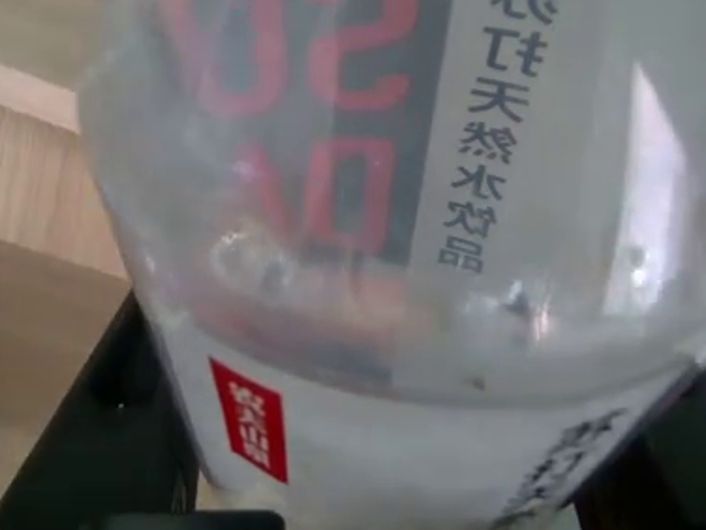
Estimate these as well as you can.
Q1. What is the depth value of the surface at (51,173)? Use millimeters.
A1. Roughly 537mm.

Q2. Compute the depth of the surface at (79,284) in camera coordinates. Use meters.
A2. 0.588m or so.

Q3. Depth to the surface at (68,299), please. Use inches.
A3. Roughly 22.3in from the viewpoint.

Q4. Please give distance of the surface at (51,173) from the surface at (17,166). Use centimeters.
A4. Close to 3.1cm.

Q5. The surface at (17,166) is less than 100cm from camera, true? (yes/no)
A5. yes

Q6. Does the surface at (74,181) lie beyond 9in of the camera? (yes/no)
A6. yes

